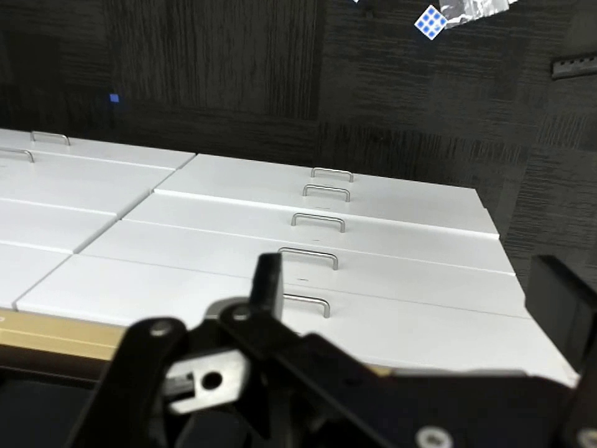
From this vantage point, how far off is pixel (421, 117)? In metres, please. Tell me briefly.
The z-distance from the camera to pixel (421, 117) is 1.28m.
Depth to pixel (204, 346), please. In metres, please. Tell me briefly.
Measured from the camera, pixel (204, 346) is 0.11m away.
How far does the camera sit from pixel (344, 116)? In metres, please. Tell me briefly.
Looking through the camera, pixel (344, 116) is about 1.31m away.
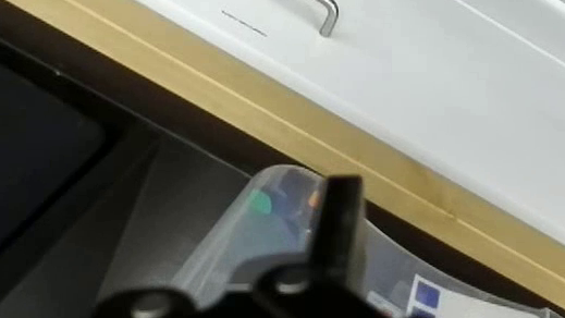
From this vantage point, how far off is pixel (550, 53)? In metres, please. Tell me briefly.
The z-distance from the camera to pixel (550, 53) is 0.78m.
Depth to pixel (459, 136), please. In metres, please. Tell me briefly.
Measured from the camera, pixel (459, 136) is 0.59m away.
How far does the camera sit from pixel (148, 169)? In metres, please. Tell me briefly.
Looking through the camera, pixel (148, 169) is about 0.52m away.
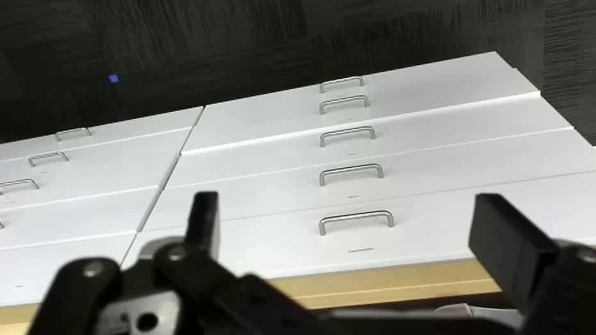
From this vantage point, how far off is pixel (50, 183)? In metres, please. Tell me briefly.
The z-distance from the camera to pixel (50, 183) is 1.09m.
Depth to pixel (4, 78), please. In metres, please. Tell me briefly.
Measured from the camera, pixel (4, 78) is 1.44m away.
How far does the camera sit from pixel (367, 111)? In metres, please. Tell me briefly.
Looking through the camera, pixel (367, 111) is about 1.08m away.
